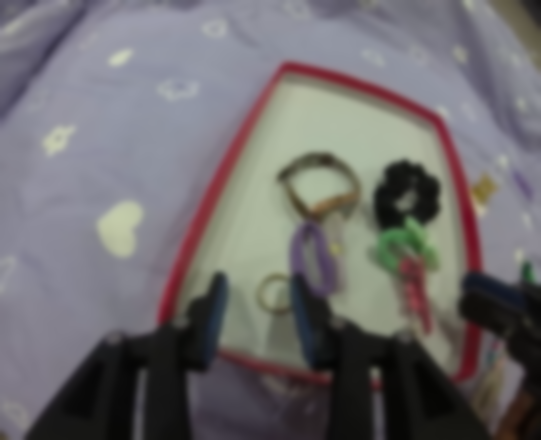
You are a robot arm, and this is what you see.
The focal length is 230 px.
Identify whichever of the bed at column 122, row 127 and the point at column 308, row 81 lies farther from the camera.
point at column 308, row 81
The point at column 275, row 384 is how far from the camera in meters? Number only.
0.107
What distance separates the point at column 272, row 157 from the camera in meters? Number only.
0.179
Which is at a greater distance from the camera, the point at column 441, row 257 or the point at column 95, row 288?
point at column 441, row 257
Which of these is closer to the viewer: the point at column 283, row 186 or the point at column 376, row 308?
point at column 376, row 308
